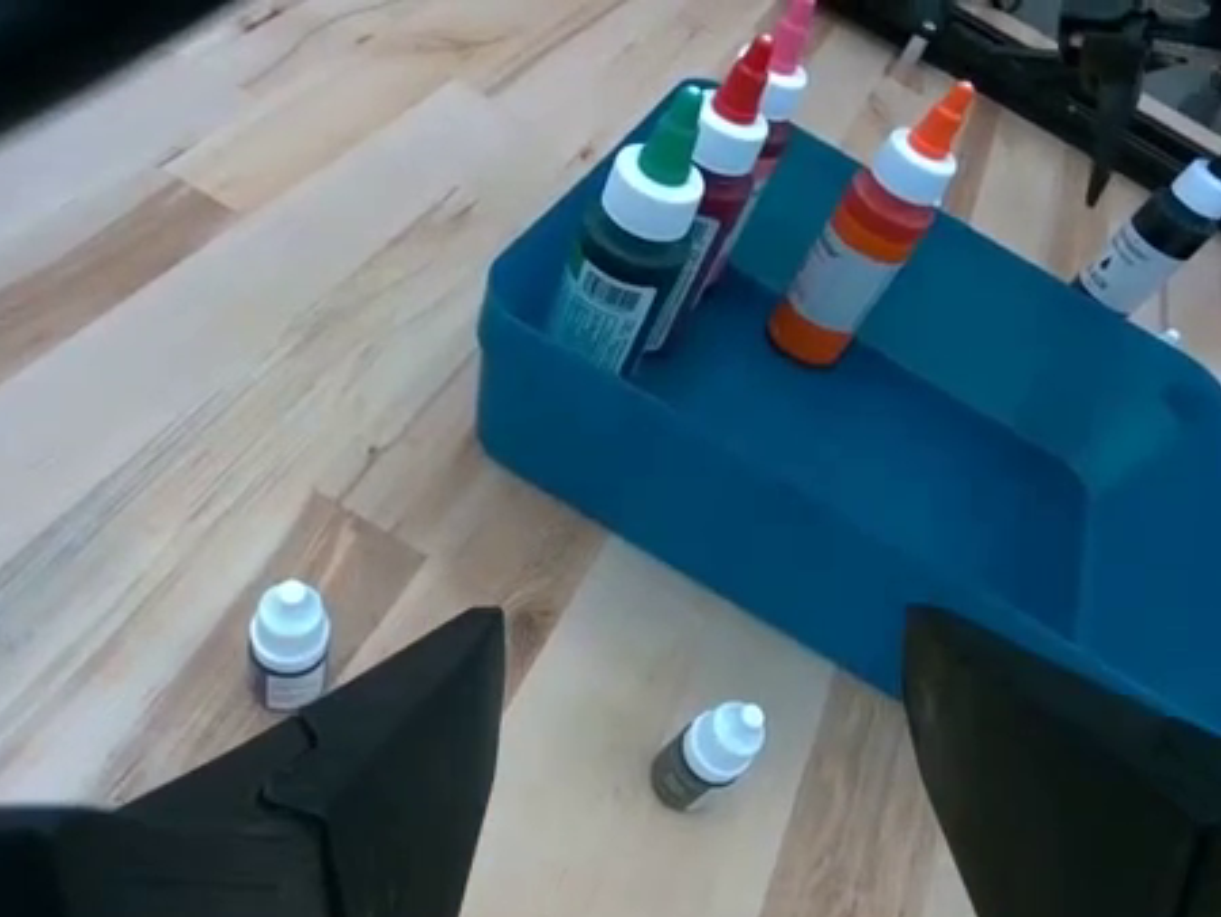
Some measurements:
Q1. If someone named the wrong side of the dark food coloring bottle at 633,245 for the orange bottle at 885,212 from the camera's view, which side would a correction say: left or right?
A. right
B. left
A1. A.

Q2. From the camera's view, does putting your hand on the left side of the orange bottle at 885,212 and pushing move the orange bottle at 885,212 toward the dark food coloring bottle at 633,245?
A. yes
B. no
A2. B.

